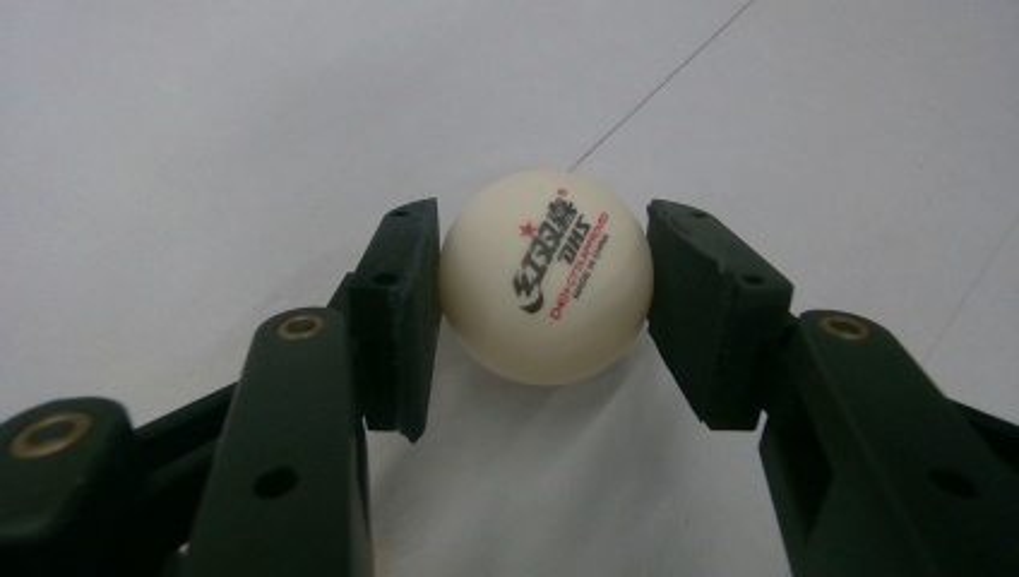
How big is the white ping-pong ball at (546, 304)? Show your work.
Real size: about 3.9 cm
Opposite edges: (546, 171), (546, 383)
Size in the image = 383 - 171 = 212 px
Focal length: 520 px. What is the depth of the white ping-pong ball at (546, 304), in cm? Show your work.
Distance = focal length * real size / size in the image = 520 * 3.9 / 212 = 9.6 cm
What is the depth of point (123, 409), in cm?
6.2
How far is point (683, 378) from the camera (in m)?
0.092
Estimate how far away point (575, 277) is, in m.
0.091
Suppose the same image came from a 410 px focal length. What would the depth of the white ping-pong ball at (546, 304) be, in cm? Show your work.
Distance = focal length * real size / size in the image = 410 * 3.9 / 212 = 7.5 cm
